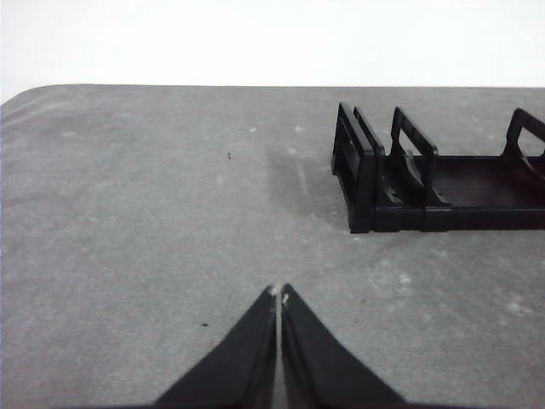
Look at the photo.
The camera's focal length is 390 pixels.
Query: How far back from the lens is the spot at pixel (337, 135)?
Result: Approx. 0.409 m.
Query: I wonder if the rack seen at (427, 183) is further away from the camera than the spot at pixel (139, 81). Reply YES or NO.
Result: NO.
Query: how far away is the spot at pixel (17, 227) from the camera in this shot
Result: Approx. 0.335 m.
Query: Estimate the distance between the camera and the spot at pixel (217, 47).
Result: Approx. 0.670 m.
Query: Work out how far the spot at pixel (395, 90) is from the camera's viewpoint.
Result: Approx. 0.698 m.
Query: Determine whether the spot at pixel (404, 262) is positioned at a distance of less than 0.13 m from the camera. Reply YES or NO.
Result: NO.
